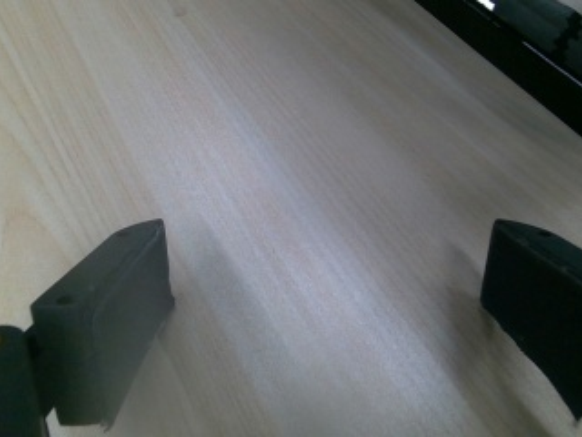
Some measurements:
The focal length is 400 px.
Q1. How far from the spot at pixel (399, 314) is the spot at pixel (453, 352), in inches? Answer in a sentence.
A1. The distance of the spot at pixel (453, 352) from the spot at pixel (399, 314) is about 0.6 in.

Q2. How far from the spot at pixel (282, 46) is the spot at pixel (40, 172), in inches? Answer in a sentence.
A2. The distance of the spot at pixel (40, 172) from the spot at pixel (282, 46) is about 3.7 in.

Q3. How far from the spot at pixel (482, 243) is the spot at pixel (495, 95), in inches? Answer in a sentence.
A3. The distance of the spot at pixel (495, 95) from the spot at pixel (482, 243) is about 2.3 in.

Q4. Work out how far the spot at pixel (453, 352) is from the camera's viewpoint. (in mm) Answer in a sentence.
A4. The distance between the lens and the spot at pixel (453, 352) is 95 mm.

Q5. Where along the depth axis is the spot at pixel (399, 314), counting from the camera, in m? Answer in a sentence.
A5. The spot at pixel (399, 314) lies at roughly 0.100 m from the camera.

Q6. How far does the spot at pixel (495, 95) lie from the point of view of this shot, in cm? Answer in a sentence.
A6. The spot at pixel (495, 95) lies at roughly 13.4 cm from the camera.

